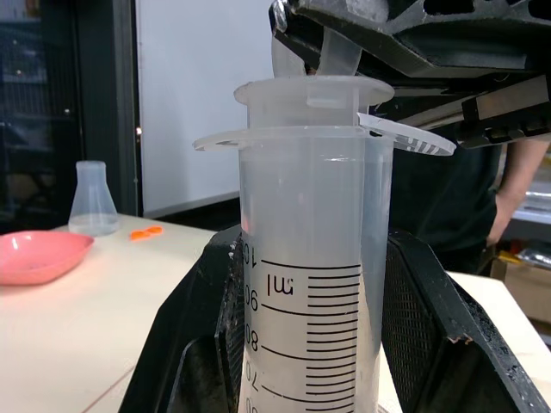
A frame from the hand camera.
**What's the range from the camera to pixel [390, 168]?
(A) 0.163 meters
(B) 0.082 meters**
(B)

**What's the range from the camera to pixel [433, 107]?
(A) 0.064 meters
(B) 0.113 meters**
(B)

**What's the range from the camera to pixel [535, 111]?
(A) 0.050 meters
(B) 0.089 meters**
(B)

**What's the range from the camera to pixel [85, 183]?
(A) 0.638 meters
(B) 1.146 meters
(C) 2.060 meters
(D) 0.355 meters**
(A)

**What's the range from the camera to pixel [346, 358]?
(A) 0.080 meters
(B) 0.155 meters**
(A)

**What's the range from the camera to pixel [503, 52]?
(A) 0.036 meters
(B) 0.076 meters**
(B)

**Does pixel [471, 97] sit beyond the 0.06 meters mark from the camera?
(A) No
(B) Yes**
(B)

